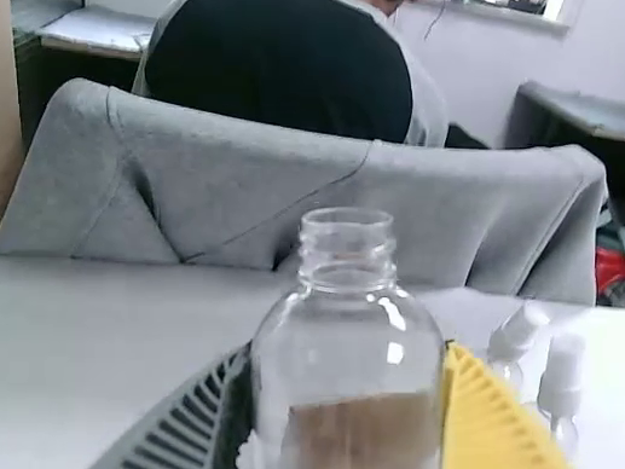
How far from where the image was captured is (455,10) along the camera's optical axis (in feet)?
6.388

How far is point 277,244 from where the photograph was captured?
19.96 inches

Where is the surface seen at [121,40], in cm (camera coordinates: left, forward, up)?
(57.7, 167.2, 58.6)

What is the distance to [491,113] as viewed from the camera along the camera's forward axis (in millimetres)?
2103

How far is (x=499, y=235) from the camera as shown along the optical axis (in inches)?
20.71

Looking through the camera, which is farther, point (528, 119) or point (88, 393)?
point (528, 119)

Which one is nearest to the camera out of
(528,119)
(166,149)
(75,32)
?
(166,149)

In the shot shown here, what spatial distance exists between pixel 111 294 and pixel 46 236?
7.5 centimetres

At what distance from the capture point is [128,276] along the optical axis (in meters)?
0.527

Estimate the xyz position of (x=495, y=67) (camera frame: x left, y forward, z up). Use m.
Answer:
(-0.678, 2.031, 0.622)

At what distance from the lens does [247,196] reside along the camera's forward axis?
16.99 inches

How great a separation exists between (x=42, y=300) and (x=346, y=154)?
30.0cm

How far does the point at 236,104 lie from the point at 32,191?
0.289m

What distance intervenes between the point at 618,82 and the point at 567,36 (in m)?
0.281

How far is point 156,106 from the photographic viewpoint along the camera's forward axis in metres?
0.374

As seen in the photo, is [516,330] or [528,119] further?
[528,119]

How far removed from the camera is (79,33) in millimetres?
1657

